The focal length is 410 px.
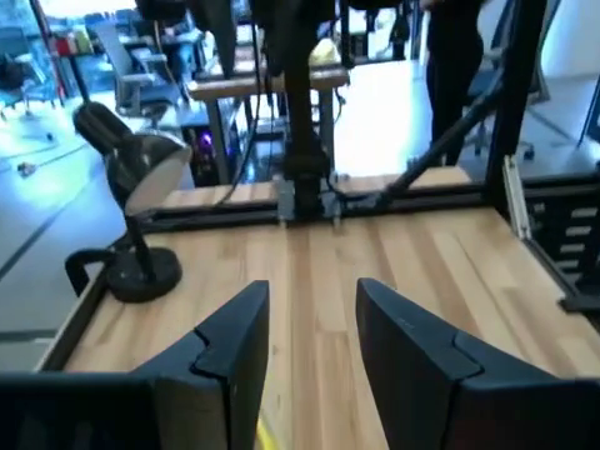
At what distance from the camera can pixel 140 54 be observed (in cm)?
388.1

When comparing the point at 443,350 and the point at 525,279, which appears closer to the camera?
the point at 443,350

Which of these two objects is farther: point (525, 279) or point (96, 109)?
point (525, 279)

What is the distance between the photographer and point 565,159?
299.2 centimetres

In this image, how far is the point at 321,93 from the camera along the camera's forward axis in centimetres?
188.6

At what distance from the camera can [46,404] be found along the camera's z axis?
0.111ft

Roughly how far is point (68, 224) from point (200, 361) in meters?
3.034

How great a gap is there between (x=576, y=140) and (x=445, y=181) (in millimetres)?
3008

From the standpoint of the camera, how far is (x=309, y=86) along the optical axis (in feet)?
2.132

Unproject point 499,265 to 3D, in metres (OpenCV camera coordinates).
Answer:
(0.323, 0.066, 0.674)

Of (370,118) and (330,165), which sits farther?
(370,118)

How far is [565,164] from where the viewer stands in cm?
292.1

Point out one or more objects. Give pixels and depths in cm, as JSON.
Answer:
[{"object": "stand", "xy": [131, 188], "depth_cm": 51.2}]

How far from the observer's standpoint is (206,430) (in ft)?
0.155

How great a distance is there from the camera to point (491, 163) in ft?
2.546

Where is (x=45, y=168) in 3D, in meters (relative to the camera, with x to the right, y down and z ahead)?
(-2.319, -0.519, 3.542)

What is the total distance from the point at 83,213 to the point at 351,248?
2601 millimetres

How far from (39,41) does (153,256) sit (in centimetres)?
509.0
